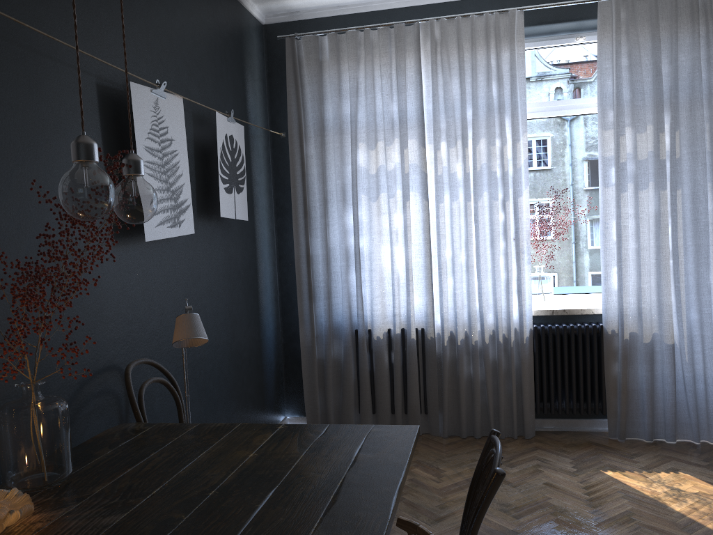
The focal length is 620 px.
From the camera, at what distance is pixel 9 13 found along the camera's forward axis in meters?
2.01

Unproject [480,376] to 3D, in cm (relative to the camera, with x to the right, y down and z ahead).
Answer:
(83, 66, 414)

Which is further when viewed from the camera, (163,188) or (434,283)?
(434,283)

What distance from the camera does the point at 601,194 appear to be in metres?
3.92

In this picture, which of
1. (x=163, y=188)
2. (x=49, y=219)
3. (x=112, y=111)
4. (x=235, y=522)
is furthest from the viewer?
(x=163, y=188)

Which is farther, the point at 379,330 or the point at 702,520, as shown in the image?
the point at 379,330

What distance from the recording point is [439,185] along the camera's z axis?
4.06m

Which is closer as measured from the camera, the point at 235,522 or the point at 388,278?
the point at 235,522

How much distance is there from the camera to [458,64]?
403 cm

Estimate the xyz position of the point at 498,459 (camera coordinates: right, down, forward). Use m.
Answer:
(0.35, 0.44, 1.51)

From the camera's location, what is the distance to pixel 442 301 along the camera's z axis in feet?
13.5

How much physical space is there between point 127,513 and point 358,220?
9.78ft

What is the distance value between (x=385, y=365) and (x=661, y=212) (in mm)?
2009

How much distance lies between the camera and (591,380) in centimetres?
414

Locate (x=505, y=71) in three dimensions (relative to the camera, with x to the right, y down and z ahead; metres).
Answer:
(0.97, -1.33, 4.00)

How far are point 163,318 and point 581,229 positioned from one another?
2.90 m

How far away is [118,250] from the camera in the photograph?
2570 mm

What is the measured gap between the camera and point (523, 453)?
3806 millimetres

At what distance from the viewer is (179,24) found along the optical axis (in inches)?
125

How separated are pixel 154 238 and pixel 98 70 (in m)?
0.71

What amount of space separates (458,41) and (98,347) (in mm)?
2909

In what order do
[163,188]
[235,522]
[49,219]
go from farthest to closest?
[163,188] → [49,219] → [235,522]

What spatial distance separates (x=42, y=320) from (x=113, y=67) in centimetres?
137
